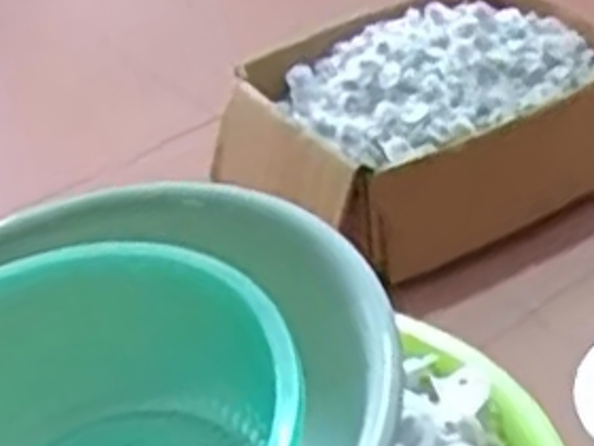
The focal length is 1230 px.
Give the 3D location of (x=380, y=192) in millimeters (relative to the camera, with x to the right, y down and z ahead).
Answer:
(92, -34, 1350)

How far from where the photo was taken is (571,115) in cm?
149.4

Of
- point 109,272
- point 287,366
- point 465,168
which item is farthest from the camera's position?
point 465,168

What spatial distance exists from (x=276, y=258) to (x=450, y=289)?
846mm

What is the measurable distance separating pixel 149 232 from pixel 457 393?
20.0cm

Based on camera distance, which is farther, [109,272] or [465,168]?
[465,168]

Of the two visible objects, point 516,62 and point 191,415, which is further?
point 516,62

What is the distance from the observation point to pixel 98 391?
659 mm

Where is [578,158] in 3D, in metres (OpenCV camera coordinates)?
(0.352, -0.081, 1.520)

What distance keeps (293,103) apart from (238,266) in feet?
3.312

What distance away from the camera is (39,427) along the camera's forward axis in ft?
2.170

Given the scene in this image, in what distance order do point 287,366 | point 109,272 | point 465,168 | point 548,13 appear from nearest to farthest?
point 287,366, point 109,272, point 465,168, point 548,13

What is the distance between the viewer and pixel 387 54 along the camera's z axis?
62.95 inches

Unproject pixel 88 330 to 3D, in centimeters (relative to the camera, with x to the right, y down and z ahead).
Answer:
(-10.8, 5.5, 64.7)

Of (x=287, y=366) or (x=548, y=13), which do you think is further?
(x=548, y=13)

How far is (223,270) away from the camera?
1.967 feet

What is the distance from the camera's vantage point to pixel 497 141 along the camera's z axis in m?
1.432

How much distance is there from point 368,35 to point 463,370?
39.76 inches

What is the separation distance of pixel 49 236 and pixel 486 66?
0.984 metres

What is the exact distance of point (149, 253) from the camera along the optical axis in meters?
0.620

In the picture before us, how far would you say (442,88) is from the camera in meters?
1.522

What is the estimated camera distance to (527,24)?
162.7cm

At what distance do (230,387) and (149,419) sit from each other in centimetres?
5.2
